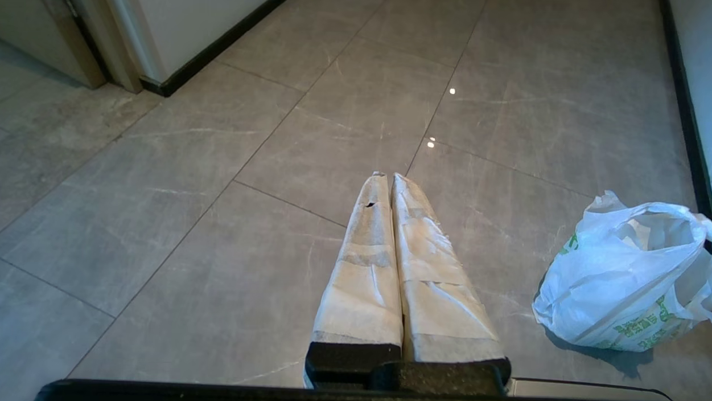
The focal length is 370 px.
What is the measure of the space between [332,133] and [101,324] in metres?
0.77

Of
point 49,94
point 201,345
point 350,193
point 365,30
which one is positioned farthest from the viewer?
point 365,30

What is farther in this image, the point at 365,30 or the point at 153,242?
the point at 365,30

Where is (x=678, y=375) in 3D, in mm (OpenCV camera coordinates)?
(716, 389, 818)

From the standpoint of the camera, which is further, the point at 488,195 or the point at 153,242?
the point at 488,195

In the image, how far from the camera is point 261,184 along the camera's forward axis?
1014mm

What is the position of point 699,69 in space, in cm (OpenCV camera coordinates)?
(130.9, -50.0, 142.1)

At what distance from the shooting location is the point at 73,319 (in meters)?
0.76

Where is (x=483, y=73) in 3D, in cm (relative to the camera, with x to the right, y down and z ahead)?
(49.3, -49.2, 143.7)

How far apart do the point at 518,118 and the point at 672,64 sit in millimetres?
921

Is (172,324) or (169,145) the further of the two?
(169,145)

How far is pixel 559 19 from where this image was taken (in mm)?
1768

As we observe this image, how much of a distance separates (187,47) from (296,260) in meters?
0.82

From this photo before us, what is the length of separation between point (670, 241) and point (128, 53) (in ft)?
4.58

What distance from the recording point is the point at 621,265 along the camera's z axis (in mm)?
678

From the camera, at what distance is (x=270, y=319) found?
799 millimetres

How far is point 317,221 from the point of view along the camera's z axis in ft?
3.15

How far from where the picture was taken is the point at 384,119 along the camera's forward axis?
1221 millimetres

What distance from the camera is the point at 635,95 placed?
145.2 cm

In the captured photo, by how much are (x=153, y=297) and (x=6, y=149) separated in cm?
64.6

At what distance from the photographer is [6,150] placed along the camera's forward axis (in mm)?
998

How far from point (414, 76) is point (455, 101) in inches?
7.38

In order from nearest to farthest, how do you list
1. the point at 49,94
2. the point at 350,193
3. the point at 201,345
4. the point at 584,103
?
the point at 201,345, the point at 350,193, the point at 49,94, the point at 584,103
